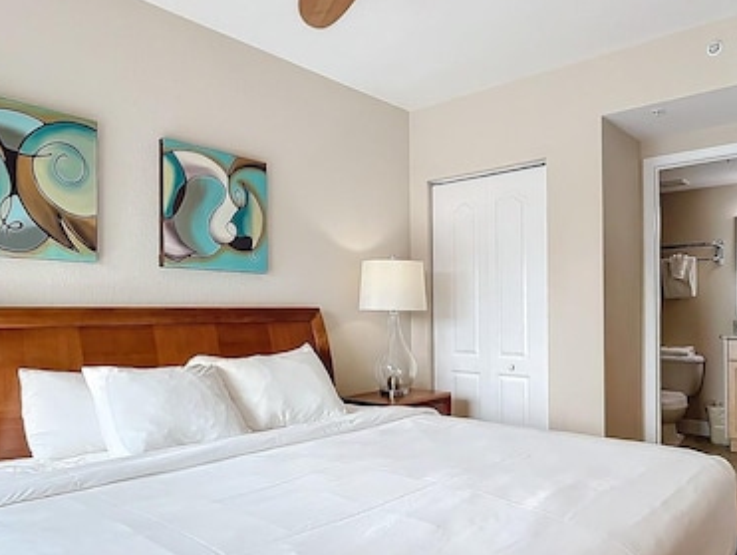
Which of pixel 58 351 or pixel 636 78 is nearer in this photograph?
pixel 58 351

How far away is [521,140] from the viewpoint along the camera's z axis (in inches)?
152

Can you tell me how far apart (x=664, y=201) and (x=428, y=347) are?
301 centimetres

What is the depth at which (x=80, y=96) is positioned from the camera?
2.72 metres

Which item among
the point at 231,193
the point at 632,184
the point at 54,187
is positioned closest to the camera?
the point at 54,187

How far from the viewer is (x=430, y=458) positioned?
1.90 metres

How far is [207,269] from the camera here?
10.1ft

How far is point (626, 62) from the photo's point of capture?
11.3 feet

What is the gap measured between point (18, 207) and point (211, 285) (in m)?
0.93

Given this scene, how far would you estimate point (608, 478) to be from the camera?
1.62 meters

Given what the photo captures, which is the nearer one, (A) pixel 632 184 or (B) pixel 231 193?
(B) pixel 231 193

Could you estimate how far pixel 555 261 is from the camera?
3.67 meters

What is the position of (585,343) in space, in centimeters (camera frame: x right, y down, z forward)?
(129, 40, 350)

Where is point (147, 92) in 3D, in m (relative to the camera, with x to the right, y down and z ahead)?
(-1.02, -0.84, 2.95)

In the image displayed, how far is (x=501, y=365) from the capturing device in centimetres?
391

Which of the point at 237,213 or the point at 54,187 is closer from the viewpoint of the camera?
the point at 54,187

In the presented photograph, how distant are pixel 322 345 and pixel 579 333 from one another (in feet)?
5.00

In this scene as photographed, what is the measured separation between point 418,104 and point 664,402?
301 centimetres

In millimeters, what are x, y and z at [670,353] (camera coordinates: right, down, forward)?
(2752, 698, 5329)

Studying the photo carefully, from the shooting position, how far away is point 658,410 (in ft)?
12.7

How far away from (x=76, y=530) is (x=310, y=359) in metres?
1.69

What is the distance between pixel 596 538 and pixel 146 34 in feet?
9.38

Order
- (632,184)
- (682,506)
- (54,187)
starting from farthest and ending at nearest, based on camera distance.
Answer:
(632,184) > (54,187) > (682,506)
